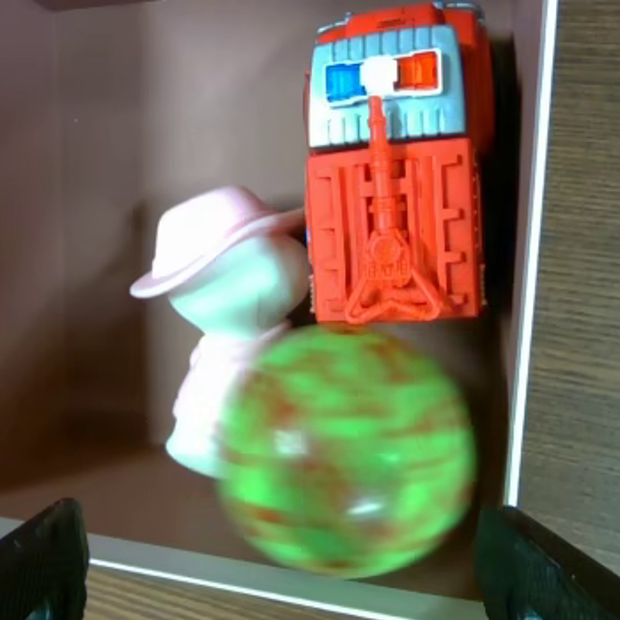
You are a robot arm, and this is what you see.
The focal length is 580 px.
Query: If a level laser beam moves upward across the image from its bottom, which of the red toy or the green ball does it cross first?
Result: the green ball
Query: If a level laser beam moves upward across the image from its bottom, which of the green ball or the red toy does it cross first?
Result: the green ball
